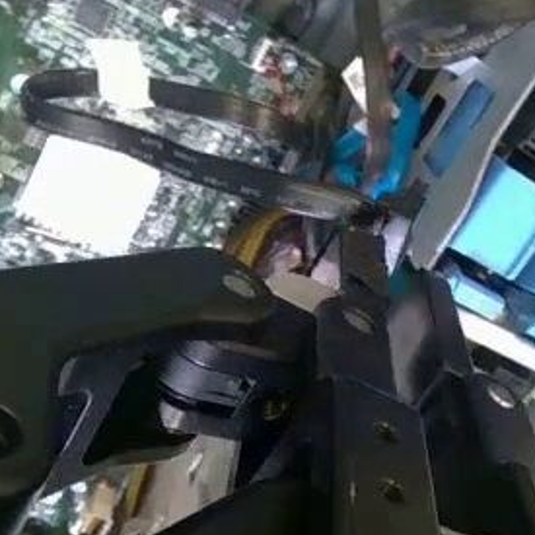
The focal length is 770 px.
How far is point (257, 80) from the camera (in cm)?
30.7
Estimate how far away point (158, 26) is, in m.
0.290
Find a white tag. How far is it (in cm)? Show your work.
Location: (117, 57)
Endpoints: (98, 78), (145, 68)
Size in pixels = √((145 - 98)² + (78 - 68)²) = 48 px
True size ≈ 1.3 cm
Distance from the camera = focal length × true size / size in pixels = 770 × 1.3 / 48 = 20.9 cm
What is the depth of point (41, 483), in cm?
6.8
